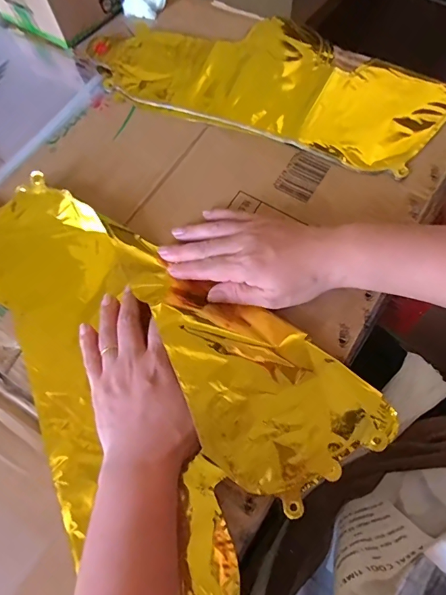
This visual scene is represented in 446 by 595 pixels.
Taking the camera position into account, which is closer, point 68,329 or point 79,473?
point 79,473

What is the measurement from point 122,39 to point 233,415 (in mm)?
477

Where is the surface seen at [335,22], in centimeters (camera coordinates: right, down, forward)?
(49.1, -119.5, 177.8)

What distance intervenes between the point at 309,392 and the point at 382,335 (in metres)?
0.313

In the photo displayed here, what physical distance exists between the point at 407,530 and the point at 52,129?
0.527 metres

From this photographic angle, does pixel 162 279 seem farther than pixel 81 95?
No

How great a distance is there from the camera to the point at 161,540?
267mm

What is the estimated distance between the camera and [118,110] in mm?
475

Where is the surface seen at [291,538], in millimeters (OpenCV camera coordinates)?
(73, 254, 434)

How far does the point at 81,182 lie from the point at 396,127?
34.6cm

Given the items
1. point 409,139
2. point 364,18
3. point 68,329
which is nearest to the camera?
point 68,329

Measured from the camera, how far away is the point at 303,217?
0.404m

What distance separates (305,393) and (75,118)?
39.7 centimetres

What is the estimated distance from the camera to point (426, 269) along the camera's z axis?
0.316 metres

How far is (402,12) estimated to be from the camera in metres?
1.682

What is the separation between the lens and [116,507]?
0.266m

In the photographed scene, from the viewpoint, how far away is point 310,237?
339mm

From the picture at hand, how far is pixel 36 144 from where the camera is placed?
46.7 centimetres

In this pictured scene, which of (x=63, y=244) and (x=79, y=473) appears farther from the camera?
(x=63, y=244)

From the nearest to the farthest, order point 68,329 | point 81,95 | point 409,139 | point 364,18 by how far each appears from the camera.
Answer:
point 68,329 < point 409,139 < point 81,95 < point 364,18

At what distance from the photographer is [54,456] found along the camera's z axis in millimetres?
331

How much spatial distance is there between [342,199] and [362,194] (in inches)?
0.84

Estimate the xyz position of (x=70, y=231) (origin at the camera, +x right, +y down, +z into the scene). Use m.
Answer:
(-0.147, -0.064, 0.406)
